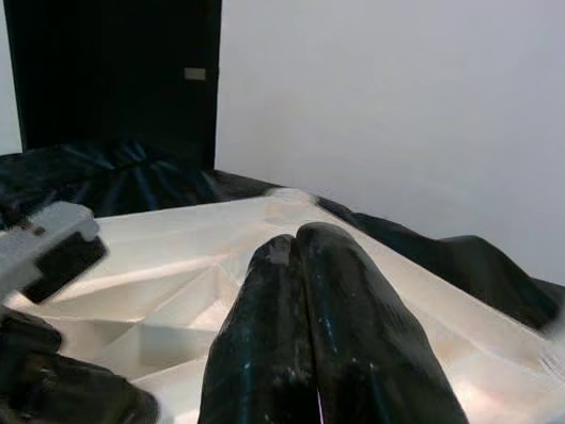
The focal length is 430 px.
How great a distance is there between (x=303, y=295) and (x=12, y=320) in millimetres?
156

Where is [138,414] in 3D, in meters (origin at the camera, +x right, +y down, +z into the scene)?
(-0.072, 0.101, 0.217)

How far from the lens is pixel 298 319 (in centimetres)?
6.9

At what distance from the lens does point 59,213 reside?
0.186 m

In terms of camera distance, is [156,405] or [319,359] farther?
[156,405]

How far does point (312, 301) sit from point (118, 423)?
180mm

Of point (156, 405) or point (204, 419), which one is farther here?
point (156, 405)

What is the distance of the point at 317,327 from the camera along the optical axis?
0.216 ft

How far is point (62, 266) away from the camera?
0.184m

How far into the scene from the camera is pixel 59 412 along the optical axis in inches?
7.13

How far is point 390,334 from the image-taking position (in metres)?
0.063

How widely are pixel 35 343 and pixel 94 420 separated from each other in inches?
1.76

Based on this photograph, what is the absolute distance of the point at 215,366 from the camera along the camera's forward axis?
0.207 feet

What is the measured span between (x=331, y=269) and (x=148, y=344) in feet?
0.682

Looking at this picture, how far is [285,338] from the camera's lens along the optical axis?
0.212ft

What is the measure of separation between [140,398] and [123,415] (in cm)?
1.4

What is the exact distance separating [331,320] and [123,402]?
18.3 cm

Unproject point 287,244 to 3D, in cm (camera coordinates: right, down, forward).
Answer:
(0.1, 0.7, 9.3)

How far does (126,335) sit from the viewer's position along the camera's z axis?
0.249 metres

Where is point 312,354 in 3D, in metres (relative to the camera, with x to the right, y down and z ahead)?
(0.004, 0.021, 0.065)
